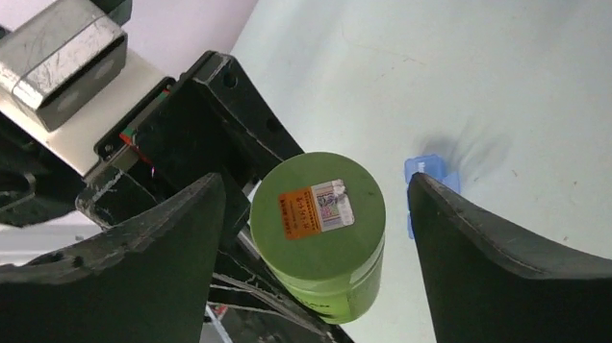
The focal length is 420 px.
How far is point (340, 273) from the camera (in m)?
0.14
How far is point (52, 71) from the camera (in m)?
0.14
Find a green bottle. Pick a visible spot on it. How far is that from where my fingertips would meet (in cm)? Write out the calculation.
Where the fingertips would meet: pixel (316, 182), depth: about 14.9 cm
Green bottle: pixel (318, 205), depth: about 14.9 cm
Forward = object depth - fingertip depth = 14.9 - 14.9 = 0.0 cm
Right of the fingertips: about 0.1 cm
Down from the fingertips: about 0.8 cm
Straight-line distance = sqrt(forward^2 + right^2 + down^2) = sqrt(0.0^2 + 0.1^2 + 0.8^2) = 0.8 cm
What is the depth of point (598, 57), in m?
0.38
